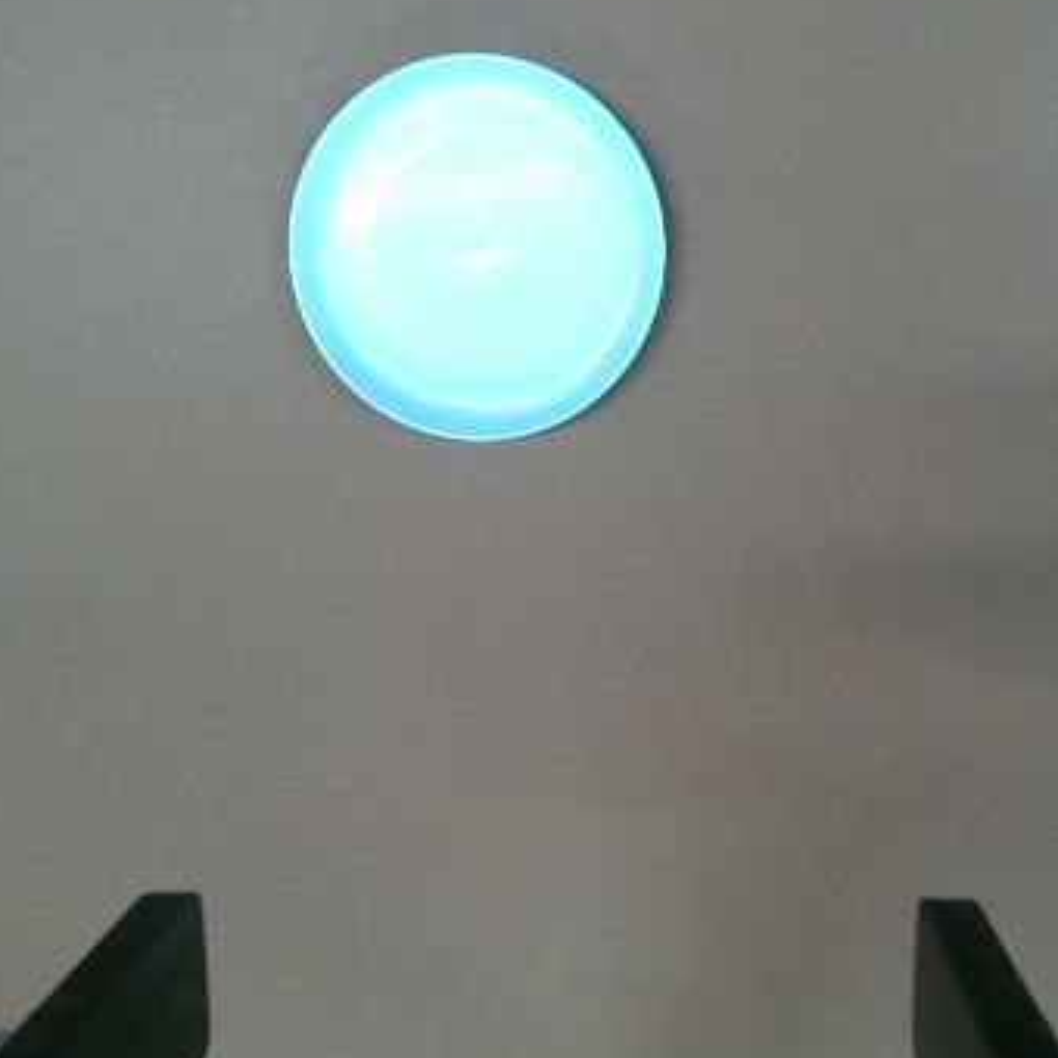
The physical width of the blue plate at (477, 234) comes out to 18.3 centimeters.
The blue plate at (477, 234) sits 59.3 centimeters from the camera.
